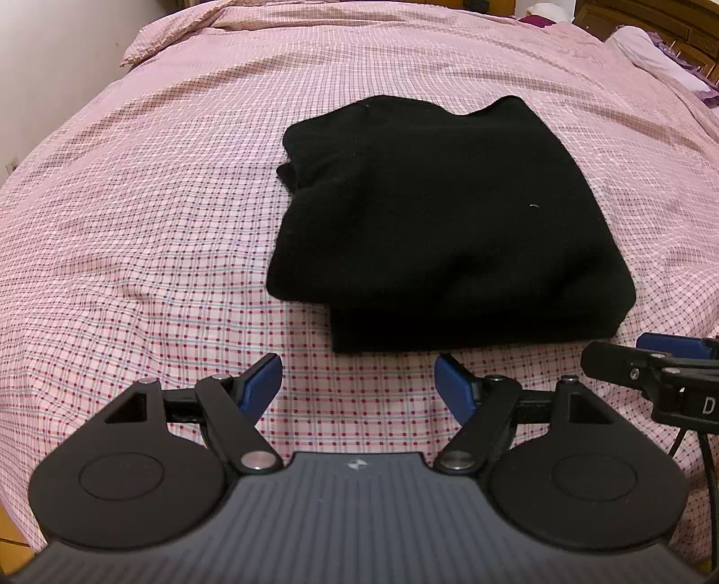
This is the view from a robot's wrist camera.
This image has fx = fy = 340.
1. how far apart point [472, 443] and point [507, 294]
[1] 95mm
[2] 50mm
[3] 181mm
1
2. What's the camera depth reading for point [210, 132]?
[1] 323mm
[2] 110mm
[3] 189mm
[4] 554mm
1
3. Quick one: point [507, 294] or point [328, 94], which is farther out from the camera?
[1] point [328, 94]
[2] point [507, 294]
1
